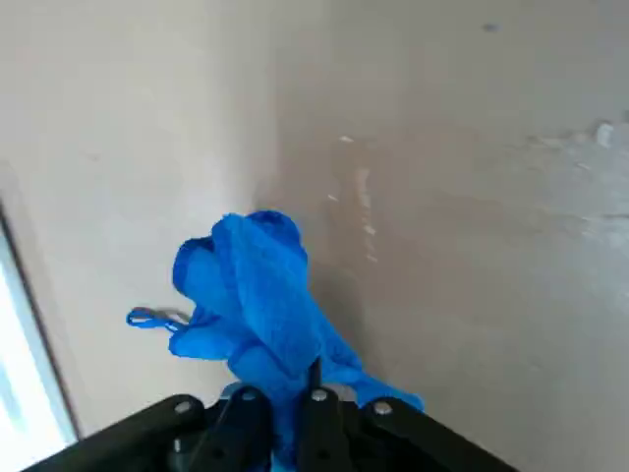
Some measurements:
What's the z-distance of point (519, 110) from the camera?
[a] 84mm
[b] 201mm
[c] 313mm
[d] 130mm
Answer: b
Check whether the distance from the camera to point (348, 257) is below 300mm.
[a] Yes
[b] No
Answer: a
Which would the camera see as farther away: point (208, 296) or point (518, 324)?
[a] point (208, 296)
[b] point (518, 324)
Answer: b
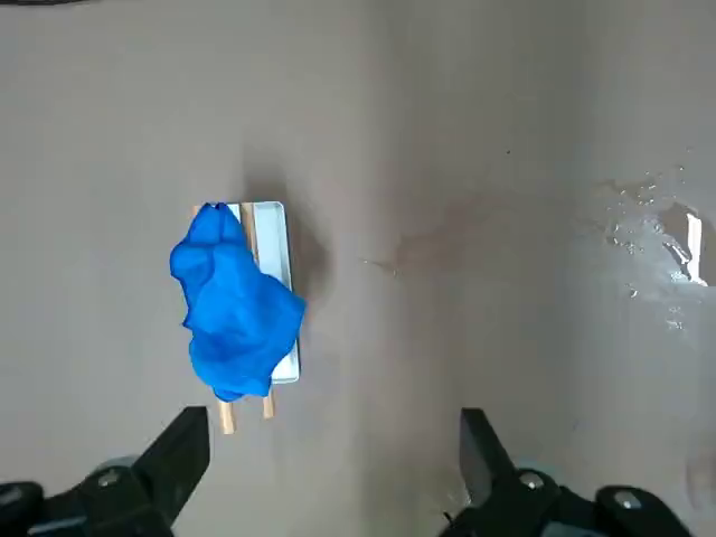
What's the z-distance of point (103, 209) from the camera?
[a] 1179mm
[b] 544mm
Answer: b
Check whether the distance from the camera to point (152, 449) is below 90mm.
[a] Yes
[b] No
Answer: b
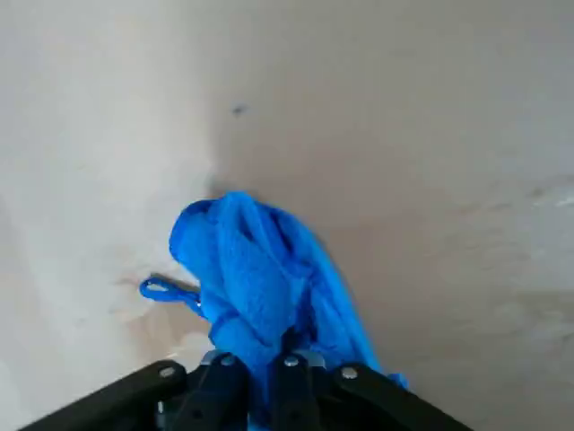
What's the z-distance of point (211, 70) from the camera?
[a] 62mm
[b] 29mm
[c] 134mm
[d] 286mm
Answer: c
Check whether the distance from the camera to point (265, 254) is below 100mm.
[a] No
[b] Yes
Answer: a
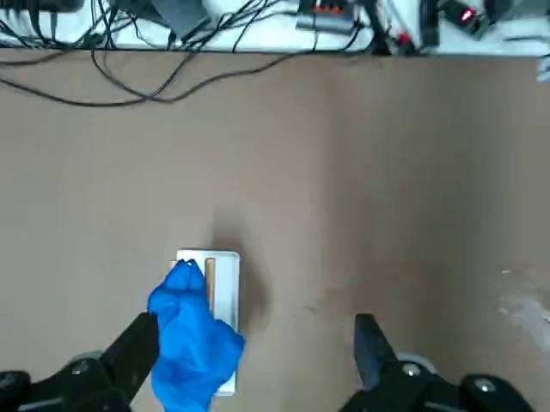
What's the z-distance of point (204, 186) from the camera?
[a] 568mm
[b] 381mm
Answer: a
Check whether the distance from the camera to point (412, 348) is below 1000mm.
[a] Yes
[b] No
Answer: a
